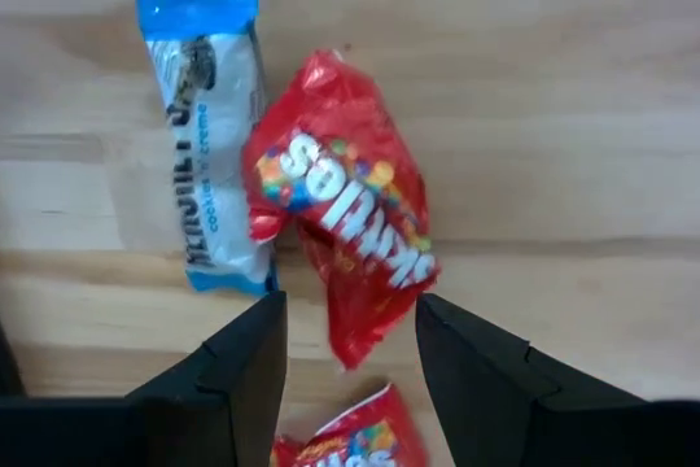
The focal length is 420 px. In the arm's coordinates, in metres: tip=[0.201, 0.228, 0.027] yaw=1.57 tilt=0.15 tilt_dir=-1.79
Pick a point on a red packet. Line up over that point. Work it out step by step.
Red packet: pixel (344, 221)
Where the gripper would land: (355, 297)
Gap right in the picture ≈ -0.003 m
Gap up in the picture ≈ 0.024 m
Picture right, in the arm's axes = (cos(yaw), sin(yaw)) = (cos(1.57), sin(1.57)) = (0.001, 1.000)
Picture up, in the arm's axes = (-sin(yaw), cos(yaw)) = (-1.000, 0.001)
Move = gap right × picture right + gap up × picture up = -0.003 × (0.001, 1.000) + 0.024 × (-1.000, 0.001) = (-0.024, -0.003) m
New position = tip + move = (0.201, 0.228) + (-0.024, -0.003) = (0.177, 0.225) m
Distance to move = √((-0.024)² + (-0.003)²) = 0.024 m
Lined up before the move (within 0.02 m)? 0.024 ≥ 0.02, so no
